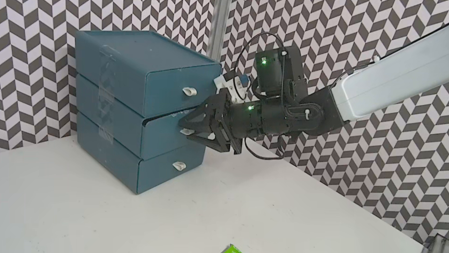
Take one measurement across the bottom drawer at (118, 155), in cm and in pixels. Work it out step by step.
Actual size ≈ 22.4 cm
Edges: (80, 145), (182, 172)
Apparent size = sqrt((182 - 80)^2 + (172 - 145)^2) = 106 px
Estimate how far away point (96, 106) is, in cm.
59.8
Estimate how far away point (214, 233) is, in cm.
55.7
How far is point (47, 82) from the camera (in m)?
0.637
